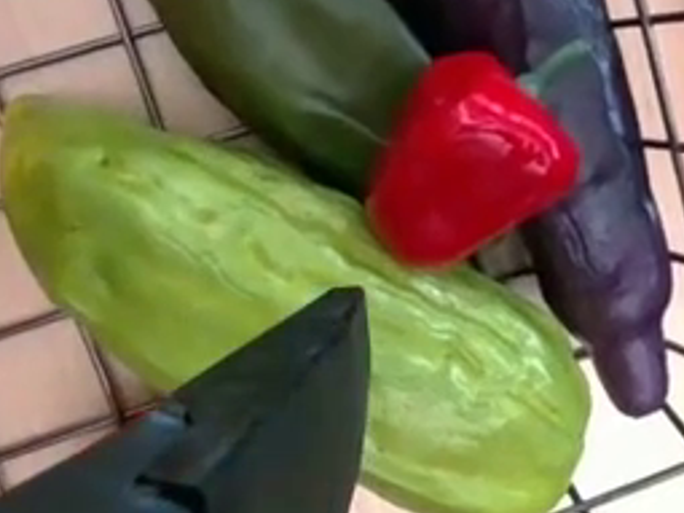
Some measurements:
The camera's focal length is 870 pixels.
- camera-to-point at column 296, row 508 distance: 8.3 centimeters
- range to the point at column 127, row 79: 18.9 centimeters
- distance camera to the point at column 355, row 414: 10.1 centimeters
